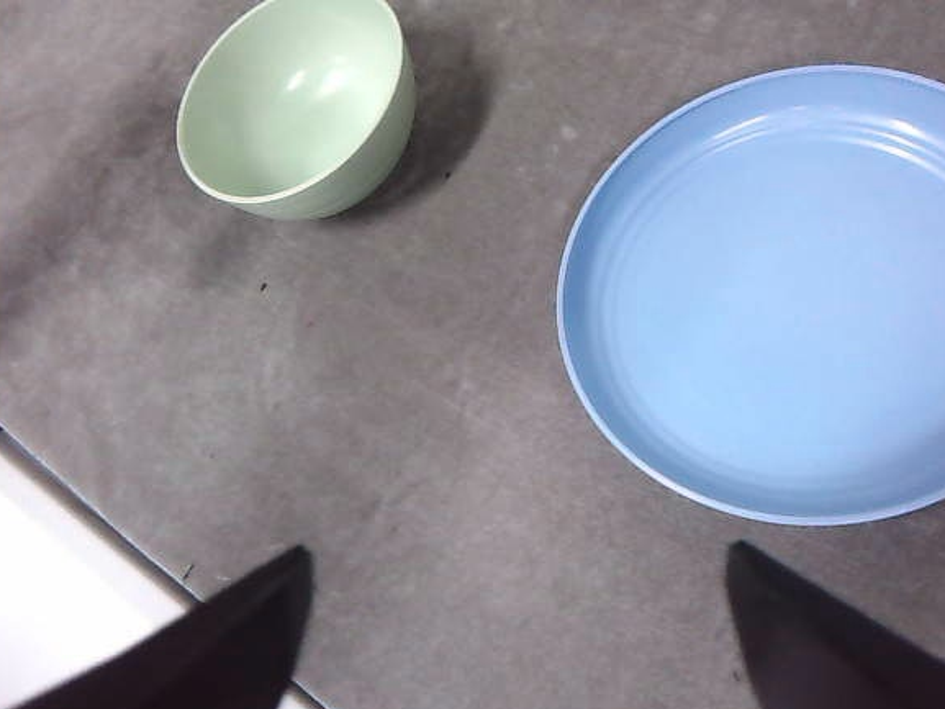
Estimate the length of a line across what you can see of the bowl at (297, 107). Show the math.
Real size ≈ 13.1 cm
Opposite edges: (179, 110), (413, 110)
Size in the image = 413 - 179 = 234 px
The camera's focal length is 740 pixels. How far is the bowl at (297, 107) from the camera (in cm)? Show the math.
Distance = focal length * real size / size in the image = 740 * 13.1 / 234 = 41.4 cm
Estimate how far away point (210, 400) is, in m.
0.404
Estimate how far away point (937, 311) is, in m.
0.294
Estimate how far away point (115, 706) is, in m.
0.076
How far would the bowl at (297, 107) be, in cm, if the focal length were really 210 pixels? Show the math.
Distance = focal length * real size / size in the image = 210 * 13.1 / 234 = 11.8 cm
